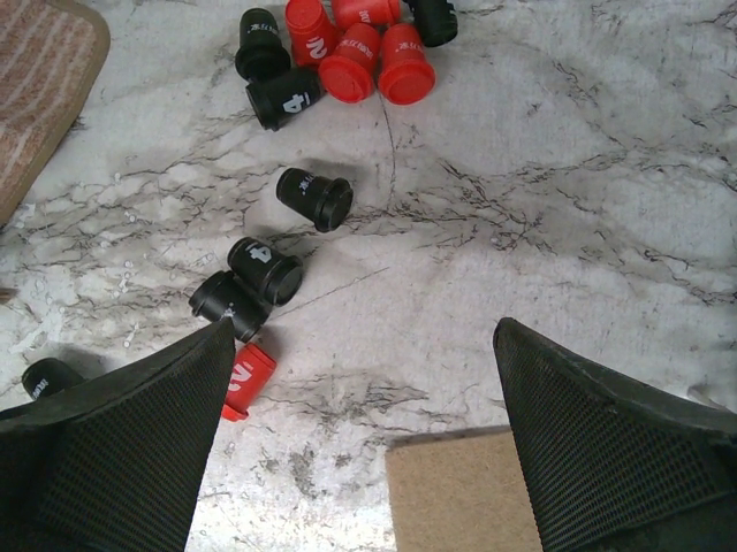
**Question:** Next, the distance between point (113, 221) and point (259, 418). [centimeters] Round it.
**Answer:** 17 centimeters.

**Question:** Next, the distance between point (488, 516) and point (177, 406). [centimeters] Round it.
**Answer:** 23 centimeters.

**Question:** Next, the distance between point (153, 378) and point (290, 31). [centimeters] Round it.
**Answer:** 26 centimeters.

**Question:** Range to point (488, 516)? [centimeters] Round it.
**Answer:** 27 centimeters.

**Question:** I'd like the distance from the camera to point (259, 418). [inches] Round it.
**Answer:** 12 inches.

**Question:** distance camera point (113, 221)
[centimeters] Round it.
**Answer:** 32 centimeters.

